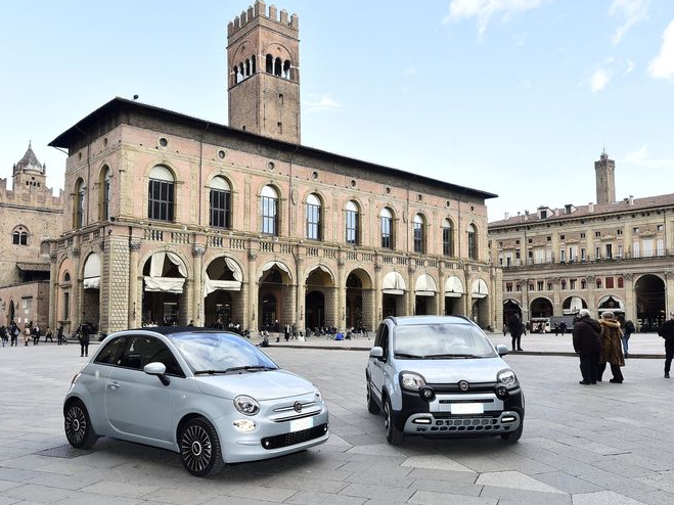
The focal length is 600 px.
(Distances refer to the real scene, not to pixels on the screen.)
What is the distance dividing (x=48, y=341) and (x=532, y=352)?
30.2 meters

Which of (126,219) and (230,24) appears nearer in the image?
(126,219)

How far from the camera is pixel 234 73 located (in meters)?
54.2

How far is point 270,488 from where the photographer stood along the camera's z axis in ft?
17.9

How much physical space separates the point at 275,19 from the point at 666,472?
172ft

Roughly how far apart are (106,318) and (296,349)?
1059cm

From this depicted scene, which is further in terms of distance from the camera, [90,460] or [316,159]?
[316,159]

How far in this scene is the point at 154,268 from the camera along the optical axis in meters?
34.6

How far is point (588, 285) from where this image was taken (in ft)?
218

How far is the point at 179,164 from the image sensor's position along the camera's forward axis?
3655 centimetres

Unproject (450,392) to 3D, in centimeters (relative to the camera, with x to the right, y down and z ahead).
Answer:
(126, 155, 662)

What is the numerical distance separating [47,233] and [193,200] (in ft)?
117

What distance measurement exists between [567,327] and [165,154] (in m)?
43.1

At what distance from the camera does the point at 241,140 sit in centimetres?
3957

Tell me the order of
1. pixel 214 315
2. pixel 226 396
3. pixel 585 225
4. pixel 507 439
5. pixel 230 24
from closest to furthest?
pixel 226 396, pixel 507 439, pixel 214 315, pixel 230 24, pixel 585 225

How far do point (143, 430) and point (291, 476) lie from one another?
1.72 m

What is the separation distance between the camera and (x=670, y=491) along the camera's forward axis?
513 cm

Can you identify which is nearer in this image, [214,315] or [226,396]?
[226,396]

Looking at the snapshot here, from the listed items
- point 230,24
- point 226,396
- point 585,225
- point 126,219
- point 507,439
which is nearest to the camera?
point 226,396

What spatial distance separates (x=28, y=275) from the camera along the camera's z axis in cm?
6305

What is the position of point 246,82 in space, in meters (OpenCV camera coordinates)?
(-7.68, -14.58, 52.03)

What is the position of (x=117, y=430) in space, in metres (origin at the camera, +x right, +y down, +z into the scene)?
(-2.42, 1.97, 6.71)

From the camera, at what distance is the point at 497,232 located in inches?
2977
